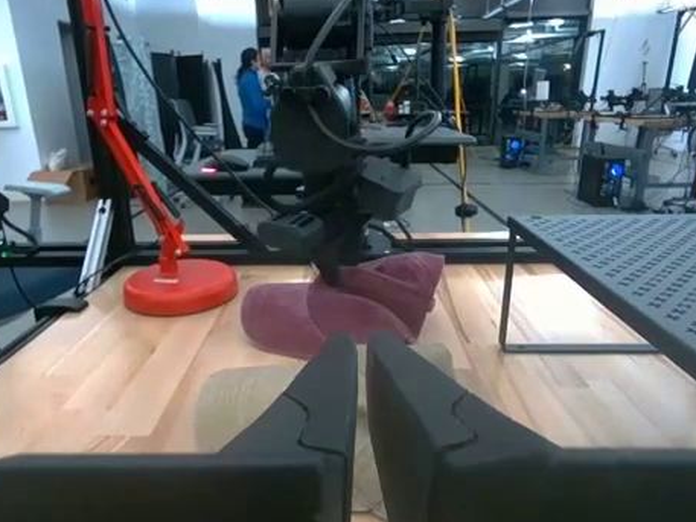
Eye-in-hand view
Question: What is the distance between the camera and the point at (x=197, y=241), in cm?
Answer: Depth: 81.3 cm.

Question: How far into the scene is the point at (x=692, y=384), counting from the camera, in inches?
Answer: Roughly 18.0 in from the viewpoint.

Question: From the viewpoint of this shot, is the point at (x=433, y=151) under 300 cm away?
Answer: Yes.

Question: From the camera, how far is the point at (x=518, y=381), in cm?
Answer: Its depth is about 45.9 cm.

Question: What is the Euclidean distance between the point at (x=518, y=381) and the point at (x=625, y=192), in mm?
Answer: Around 4795 mm.

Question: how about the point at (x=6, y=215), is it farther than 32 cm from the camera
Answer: Yes.

